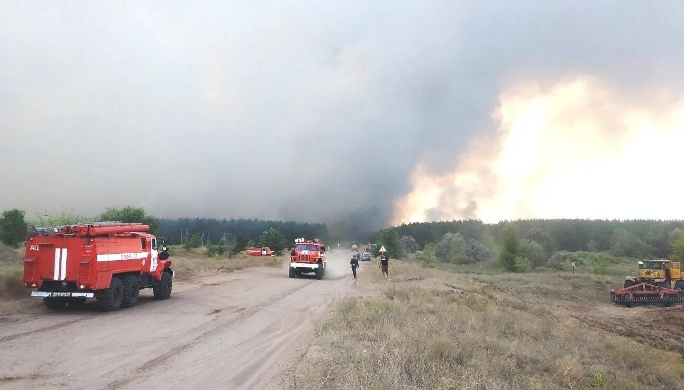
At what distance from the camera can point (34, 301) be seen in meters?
16.8

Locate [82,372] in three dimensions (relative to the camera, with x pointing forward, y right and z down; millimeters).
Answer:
(7984, -4967, 3391)

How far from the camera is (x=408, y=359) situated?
26.9ft

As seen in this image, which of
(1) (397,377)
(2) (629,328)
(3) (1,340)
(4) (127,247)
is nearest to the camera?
(1) (397,377)

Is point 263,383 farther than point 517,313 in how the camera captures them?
No

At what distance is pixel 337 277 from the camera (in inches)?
1501

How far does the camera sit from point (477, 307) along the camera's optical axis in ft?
63.2

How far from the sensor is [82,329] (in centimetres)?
1198

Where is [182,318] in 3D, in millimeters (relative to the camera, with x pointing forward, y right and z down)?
(14211, -5431, 4213)

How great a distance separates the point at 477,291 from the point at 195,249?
2491 inches

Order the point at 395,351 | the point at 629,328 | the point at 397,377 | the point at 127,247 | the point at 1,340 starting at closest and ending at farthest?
the point at 397,377
the point at 395,351
the point at 1,340
the point at 127,247
the point at 629,328

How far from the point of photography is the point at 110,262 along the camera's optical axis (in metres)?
15.4

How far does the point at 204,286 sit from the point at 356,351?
18133 mm

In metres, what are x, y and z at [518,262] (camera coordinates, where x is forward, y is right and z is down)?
(64.44, 27.33, 10.35)

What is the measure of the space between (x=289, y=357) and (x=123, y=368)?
11.0 feet

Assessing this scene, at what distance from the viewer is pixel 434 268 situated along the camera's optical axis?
57.5m

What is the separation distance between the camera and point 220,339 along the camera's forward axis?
1118 centimetres

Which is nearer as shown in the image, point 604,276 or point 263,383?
point 263,383

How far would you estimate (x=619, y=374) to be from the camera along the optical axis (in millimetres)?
10602

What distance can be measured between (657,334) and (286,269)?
33779 mm

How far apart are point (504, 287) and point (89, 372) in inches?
1335

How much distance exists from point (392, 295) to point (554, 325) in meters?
7.01

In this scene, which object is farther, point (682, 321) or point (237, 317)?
point (682, 321)
